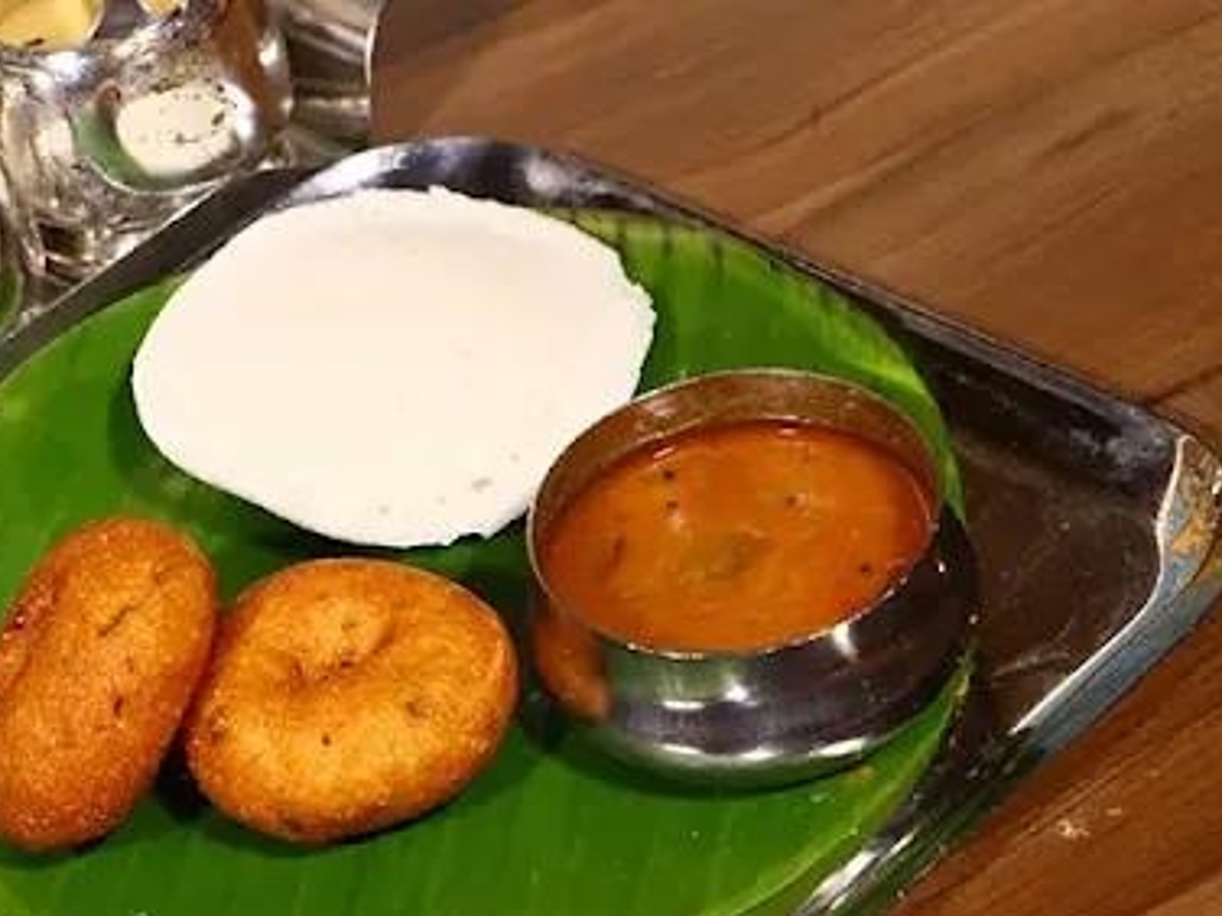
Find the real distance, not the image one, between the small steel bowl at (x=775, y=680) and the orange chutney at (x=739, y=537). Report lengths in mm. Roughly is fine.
44 millimetres
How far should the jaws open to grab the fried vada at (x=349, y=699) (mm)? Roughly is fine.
71 millimetres
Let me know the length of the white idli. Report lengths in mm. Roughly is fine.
119 millimetres
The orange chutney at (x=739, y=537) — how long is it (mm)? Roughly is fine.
82 millimetres
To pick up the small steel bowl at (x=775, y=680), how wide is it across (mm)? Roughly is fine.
92 millimetres
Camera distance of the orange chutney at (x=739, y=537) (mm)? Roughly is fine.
750 millimetres
